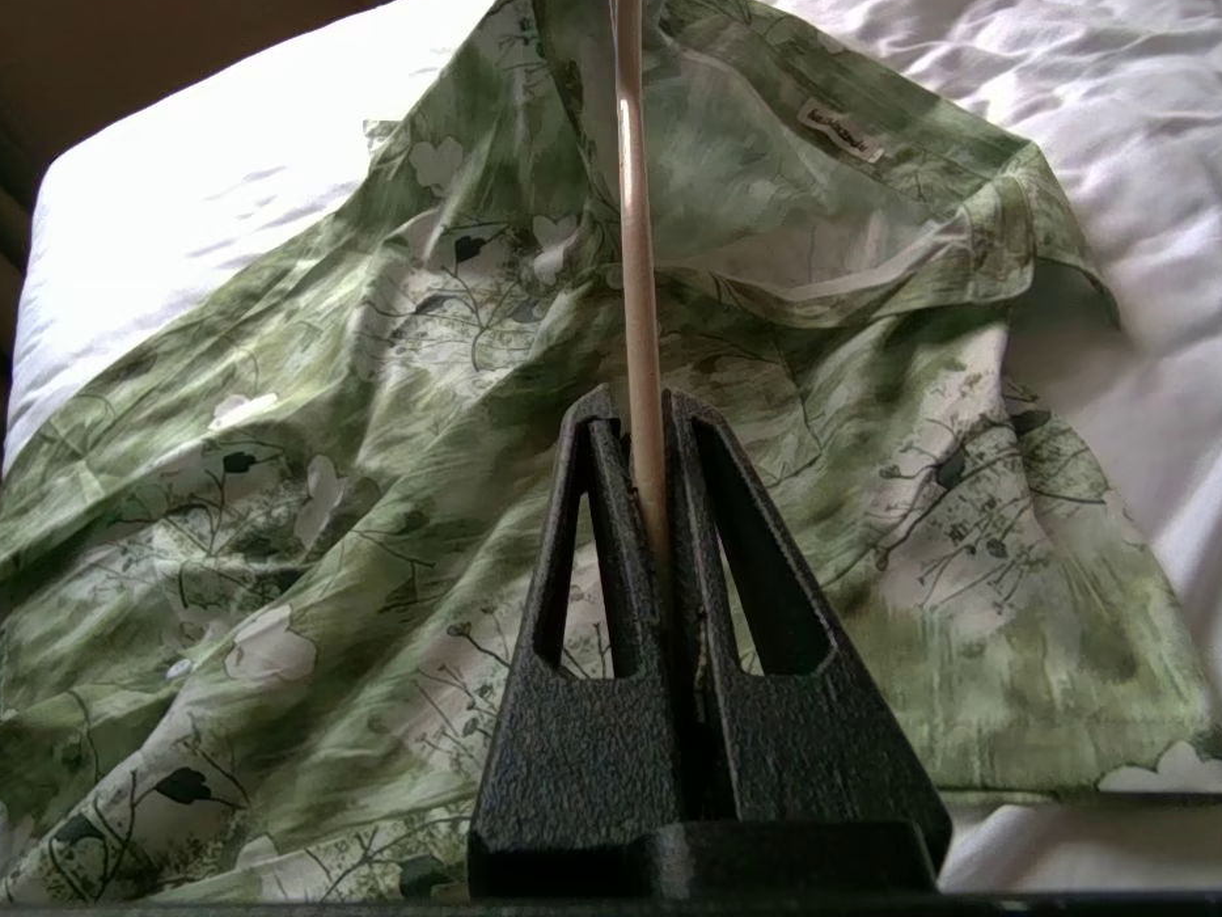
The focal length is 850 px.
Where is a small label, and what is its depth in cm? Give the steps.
Location: (817, 115)
Edges: (803, 106), (880, 156)
Apparent span = √((880 - 803)² + (156 - 106)²) = 92 px
Physical span ≈ 4.9 cm
Distance = focal length · physical span / apparent span = 850 · 4.9 / 92 = 45.3 cm
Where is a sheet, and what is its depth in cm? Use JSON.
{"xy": [1208, 100], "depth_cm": 46.4}
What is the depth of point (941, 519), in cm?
34.4
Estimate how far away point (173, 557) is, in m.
0.446
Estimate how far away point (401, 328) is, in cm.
52.5
